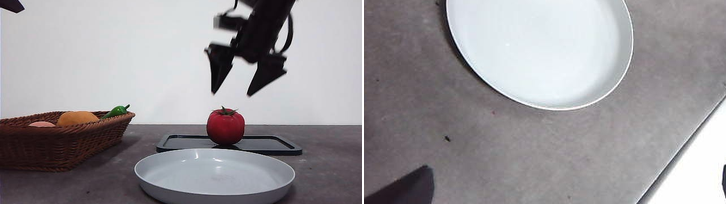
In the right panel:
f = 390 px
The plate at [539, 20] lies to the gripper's left.
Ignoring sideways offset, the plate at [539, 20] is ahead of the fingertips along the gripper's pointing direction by 0.278 metres.
